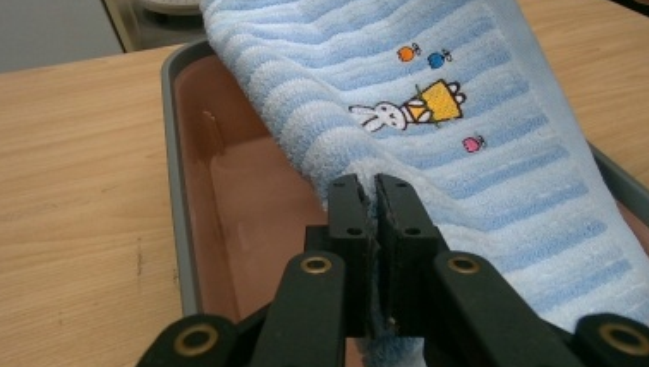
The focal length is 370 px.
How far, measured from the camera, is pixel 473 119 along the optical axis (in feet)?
0.60

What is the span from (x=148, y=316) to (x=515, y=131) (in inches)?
8.64

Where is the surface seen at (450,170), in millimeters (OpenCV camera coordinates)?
(60, -6, 178)

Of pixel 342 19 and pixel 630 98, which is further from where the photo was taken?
pixel 630 98

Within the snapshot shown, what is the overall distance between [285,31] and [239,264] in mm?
141

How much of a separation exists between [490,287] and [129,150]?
31.0 cm

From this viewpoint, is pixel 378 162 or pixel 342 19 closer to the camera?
pixel 378 162

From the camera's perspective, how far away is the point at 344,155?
125 millimetres

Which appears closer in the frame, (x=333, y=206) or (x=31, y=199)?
(x=333, y=206)

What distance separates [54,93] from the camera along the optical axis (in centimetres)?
36.0

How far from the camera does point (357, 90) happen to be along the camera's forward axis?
0.641ft

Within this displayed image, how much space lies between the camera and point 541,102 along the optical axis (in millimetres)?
176

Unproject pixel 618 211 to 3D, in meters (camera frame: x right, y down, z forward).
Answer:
(0.128, 0.012, 0.159)

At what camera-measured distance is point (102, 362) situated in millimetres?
195

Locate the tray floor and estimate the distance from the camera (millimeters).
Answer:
(248, 203), 265 millimeters

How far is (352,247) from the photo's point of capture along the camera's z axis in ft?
0.26

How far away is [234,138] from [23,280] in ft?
0.54

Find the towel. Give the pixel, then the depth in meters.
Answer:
[445, 108], 0.189 meters

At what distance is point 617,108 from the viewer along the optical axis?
13.79 inches
